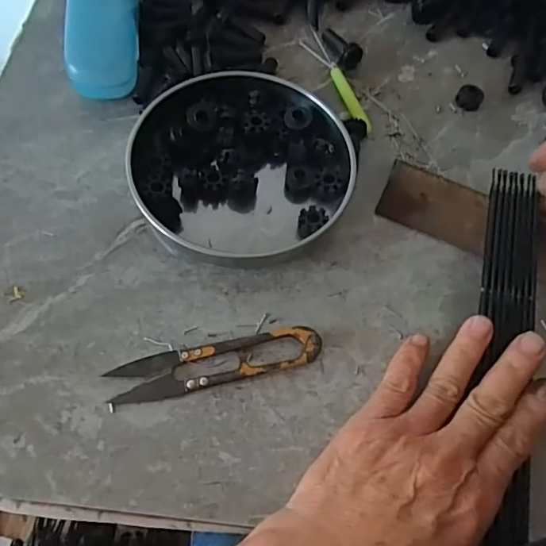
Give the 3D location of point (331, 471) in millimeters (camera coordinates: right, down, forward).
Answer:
(28, 96, 248)

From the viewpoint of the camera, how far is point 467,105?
394 mm

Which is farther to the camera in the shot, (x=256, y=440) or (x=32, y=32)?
(x=32, y=32)

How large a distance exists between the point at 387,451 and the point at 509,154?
24.8 centimetres

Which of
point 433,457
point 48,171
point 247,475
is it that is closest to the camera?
point 433,457

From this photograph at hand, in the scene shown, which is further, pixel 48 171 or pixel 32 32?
pixel 32 32

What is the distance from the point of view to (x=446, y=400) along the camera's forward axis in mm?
266

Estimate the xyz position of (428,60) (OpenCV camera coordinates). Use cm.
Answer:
(12.7, -17.2, 41.7)

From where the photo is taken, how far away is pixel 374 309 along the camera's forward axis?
0.31 m

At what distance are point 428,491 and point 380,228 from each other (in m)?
0.17

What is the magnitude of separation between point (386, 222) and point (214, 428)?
0.17m

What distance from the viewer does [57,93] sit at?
0.37 meters

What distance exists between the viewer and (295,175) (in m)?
0.34

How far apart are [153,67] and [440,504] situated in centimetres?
33.6

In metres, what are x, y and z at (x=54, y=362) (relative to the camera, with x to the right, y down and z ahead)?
(-0.120, 0.049, 0.283)

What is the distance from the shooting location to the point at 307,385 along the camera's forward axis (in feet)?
0.95

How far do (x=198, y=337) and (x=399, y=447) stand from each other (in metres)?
0.12

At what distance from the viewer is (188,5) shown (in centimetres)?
41.7

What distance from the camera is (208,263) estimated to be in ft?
1.04

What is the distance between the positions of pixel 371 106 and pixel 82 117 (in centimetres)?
21.1

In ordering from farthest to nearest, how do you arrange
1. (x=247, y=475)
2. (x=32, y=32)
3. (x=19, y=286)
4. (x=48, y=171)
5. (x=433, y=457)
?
1. (x=32, y=32)
2. (x=48, y=171)
3. (x=19, y=286)
4. (x=247, y=475)
5. (x=433, y=457)

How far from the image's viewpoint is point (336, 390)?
289 millimetres
